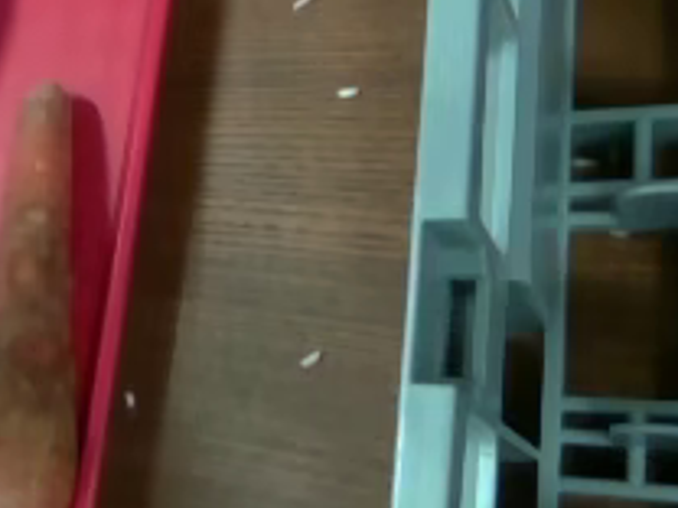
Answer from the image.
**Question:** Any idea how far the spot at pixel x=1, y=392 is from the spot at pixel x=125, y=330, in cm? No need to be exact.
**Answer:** 5 centimeters

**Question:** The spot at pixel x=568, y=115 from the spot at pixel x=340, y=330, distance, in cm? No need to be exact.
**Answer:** 8 centimeters

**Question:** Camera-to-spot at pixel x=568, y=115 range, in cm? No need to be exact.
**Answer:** 28 centimeters

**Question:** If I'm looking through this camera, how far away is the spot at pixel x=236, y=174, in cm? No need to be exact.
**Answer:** 32 centimeters

